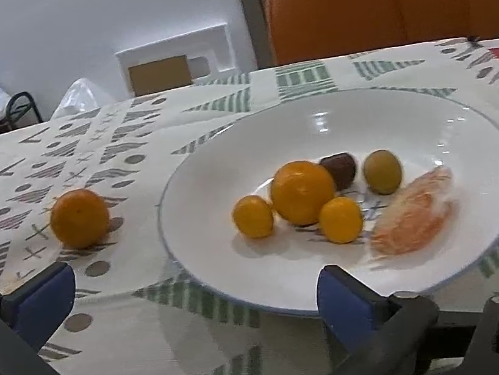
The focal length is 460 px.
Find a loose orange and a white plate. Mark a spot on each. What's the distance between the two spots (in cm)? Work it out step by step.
Loose orange: pixel (80, 218), depth ≈ 30.3 cm
White plate: pixel (492, 137), depth ≈ 22.0 cm
Offset across the image ≈ 25.3 cm
Depth offset = 30.3 - 22.0 = 8.3 cm
Distance = √(offset across the image² + depth offset²) = √(25.3² + 8.3²) = 26.6 cm
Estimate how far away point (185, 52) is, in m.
1.718
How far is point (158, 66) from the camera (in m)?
1.736
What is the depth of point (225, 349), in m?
0.203
